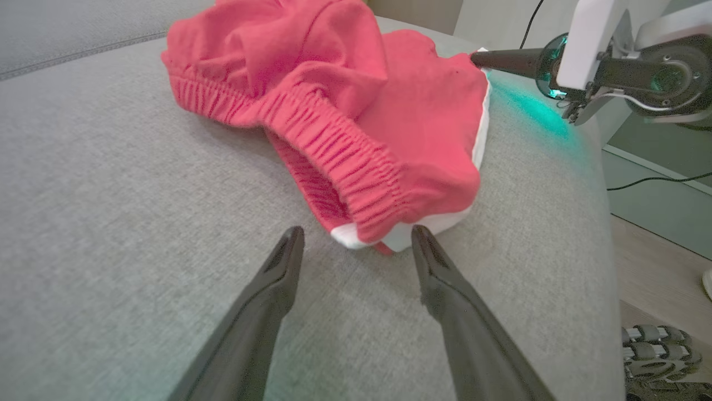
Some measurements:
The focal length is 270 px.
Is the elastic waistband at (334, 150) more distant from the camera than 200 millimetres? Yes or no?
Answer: No.
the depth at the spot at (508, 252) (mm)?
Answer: 139 millimetres from the camera.
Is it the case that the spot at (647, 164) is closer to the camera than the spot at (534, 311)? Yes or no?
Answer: No.
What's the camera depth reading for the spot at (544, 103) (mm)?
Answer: It's roughly 287 millimetres from the lens.
